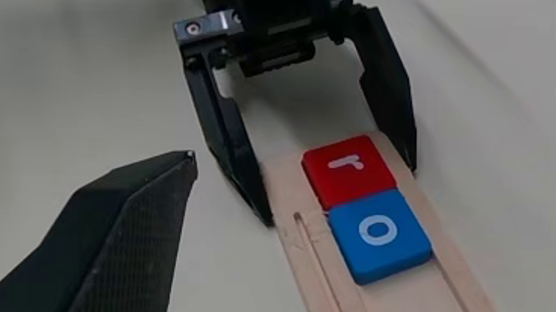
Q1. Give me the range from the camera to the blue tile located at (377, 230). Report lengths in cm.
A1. around 23.2 cm

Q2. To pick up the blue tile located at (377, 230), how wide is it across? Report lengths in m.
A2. around 0.033 m

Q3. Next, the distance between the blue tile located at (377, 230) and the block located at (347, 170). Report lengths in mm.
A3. around 32 mm

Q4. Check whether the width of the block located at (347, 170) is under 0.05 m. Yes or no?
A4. yes

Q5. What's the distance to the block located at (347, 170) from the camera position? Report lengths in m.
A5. around 0.253 m

